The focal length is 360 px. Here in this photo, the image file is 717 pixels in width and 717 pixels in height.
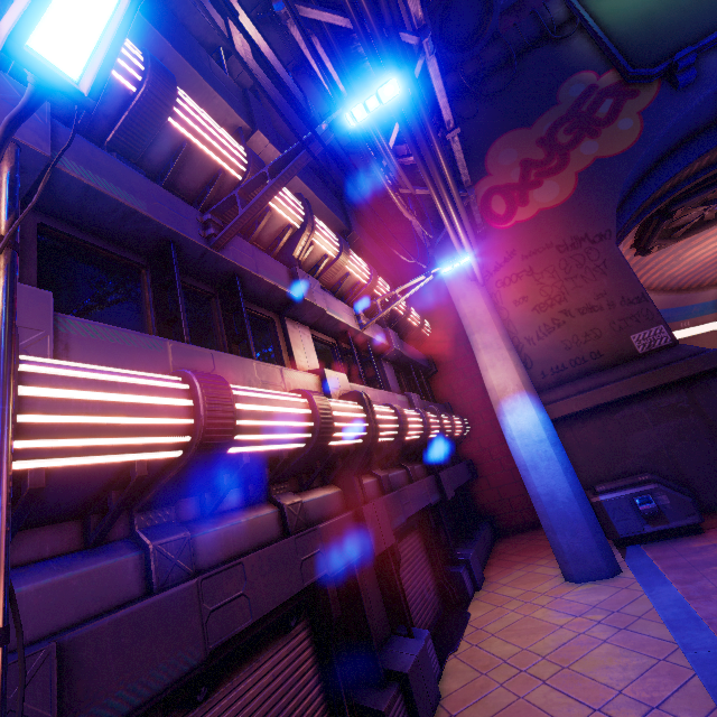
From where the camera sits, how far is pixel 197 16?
870cm

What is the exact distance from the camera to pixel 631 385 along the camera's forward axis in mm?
10719

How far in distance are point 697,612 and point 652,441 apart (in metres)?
6.01

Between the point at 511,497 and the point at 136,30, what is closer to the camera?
the point at 136,30

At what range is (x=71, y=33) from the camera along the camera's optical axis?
73.3 inches

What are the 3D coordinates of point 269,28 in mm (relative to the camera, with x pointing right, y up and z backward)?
(-2393, 8865, -9633)

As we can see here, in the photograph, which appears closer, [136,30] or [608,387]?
[136,30]

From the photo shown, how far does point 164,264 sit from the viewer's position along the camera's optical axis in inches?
198

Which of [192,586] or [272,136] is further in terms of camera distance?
[272,136]

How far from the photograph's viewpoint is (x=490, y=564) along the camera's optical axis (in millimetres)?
11008

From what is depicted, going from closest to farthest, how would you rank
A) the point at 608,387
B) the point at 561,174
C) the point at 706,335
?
the point at 608,387, the point at 561,174, the point at 706,335

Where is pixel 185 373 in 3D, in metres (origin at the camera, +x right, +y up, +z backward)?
(-1.58, -0.14, -3.27)

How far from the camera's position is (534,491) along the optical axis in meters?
8.63

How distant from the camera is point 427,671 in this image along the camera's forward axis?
217 inches

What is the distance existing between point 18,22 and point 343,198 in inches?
553

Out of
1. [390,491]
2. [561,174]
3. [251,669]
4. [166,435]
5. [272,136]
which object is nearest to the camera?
[166,435]

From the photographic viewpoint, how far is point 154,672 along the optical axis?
2.59 m

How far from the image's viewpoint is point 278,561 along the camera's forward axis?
4000 millimetres

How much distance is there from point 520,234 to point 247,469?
1341cm

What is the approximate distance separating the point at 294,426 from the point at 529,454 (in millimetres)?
6798

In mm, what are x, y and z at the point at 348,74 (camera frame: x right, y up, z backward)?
(-172, 5118, -6461)

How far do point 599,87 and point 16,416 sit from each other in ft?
61.4

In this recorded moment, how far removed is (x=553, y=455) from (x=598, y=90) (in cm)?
1377
